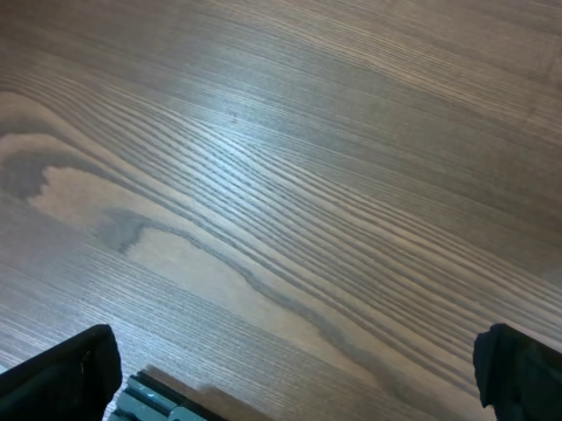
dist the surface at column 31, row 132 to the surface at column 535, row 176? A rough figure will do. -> roughly 514 millimeters
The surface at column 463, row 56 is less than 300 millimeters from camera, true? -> no
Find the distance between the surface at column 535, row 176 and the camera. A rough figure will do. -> roughly 333 millimeters
